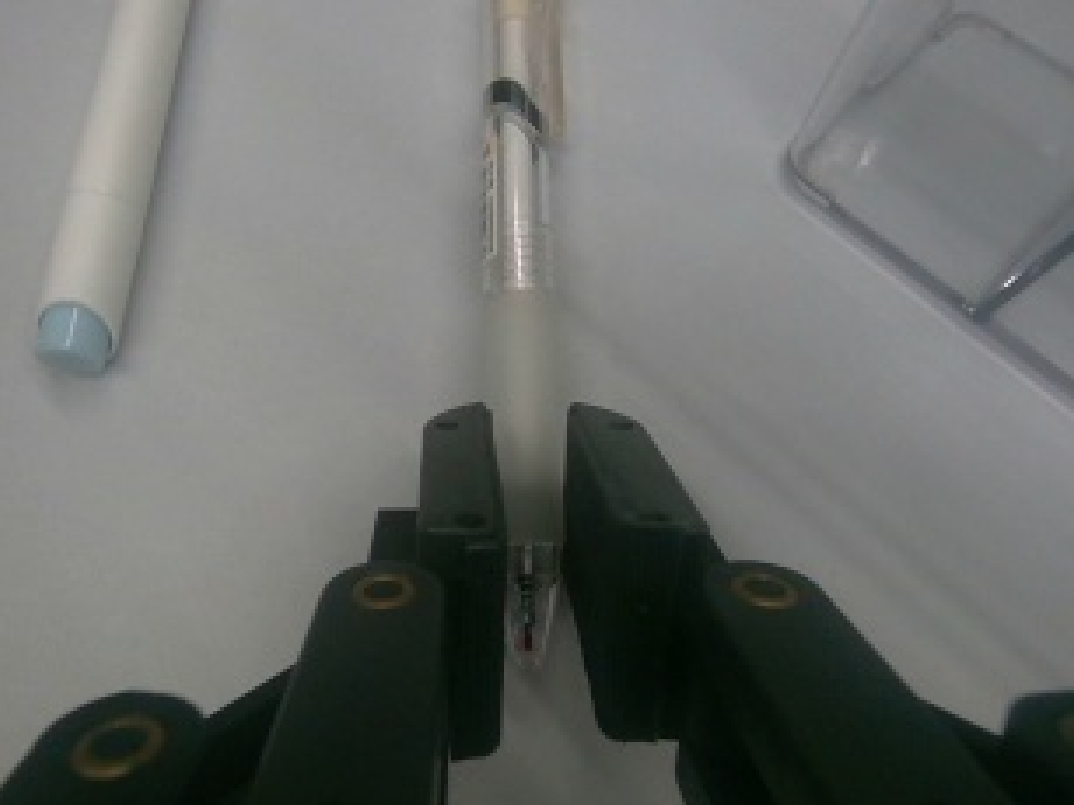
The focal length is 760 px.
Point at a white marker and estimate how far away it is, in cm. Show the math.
Pixel: (103, 229)
Opposite edges: (76, 174), (147, 190)
Apparent size = sqrt((147 - 76)**2 + (190 - 174)**2) = 73 px
Actual size ~ 1.2 cm
Depth = focal length * actual size / apparent size = 760 * 1.2 / 73 = 12.5 cm
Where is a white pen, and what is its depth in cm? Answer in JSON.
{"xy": [523, 75], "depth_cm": 13.9}
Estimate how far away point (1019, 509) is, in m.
0.12
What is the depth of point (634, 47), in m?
0.15
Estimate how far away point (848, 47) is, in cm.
14.9
